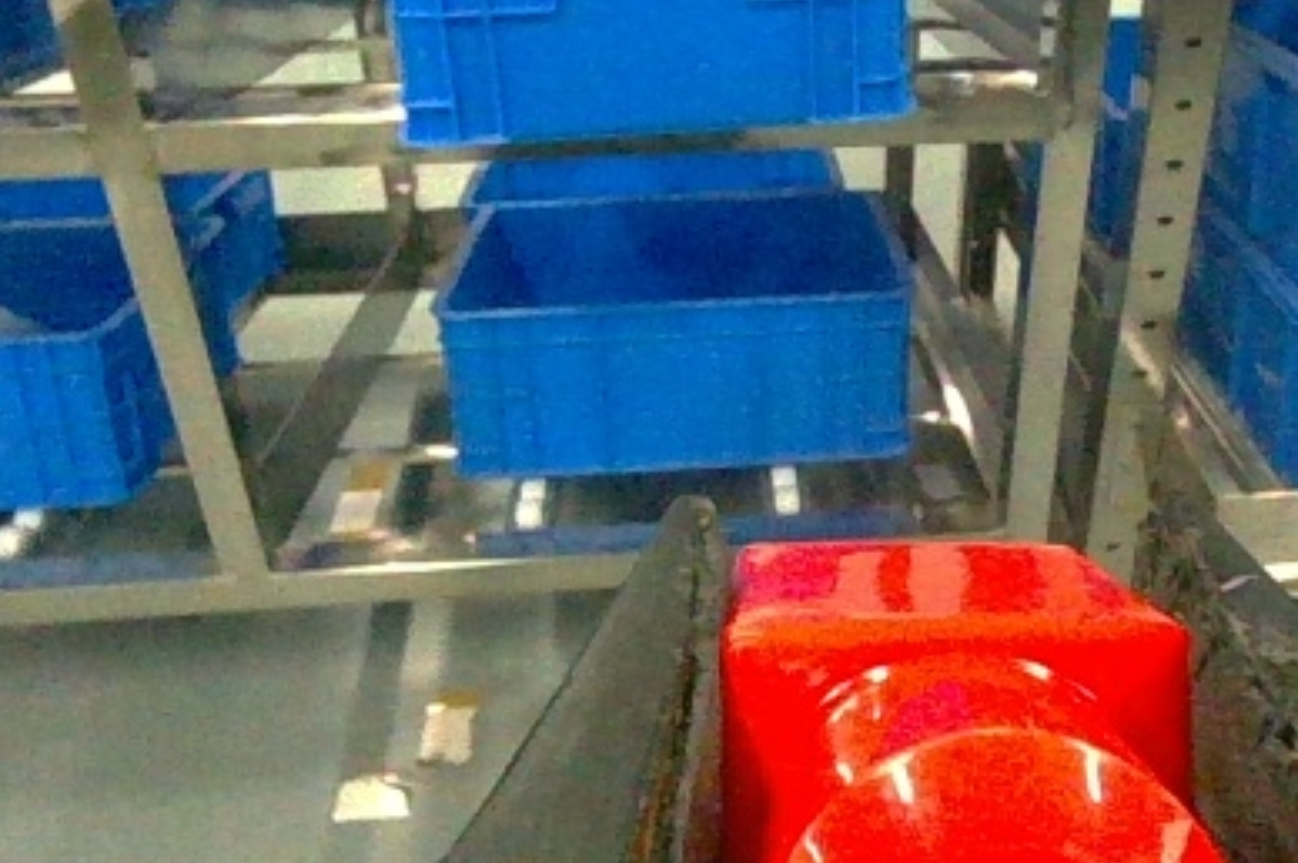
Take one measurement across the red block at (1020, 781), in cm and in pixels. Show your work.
True size ≈ 2.8 cm
Edge pixels: (727, 781), (1189, 781)
Apparent size = 1189 - 727 = 462 px
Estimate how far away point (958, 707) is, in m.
0.078
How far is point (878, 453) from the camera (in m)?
1.243
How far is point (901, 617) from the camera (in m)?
0.085
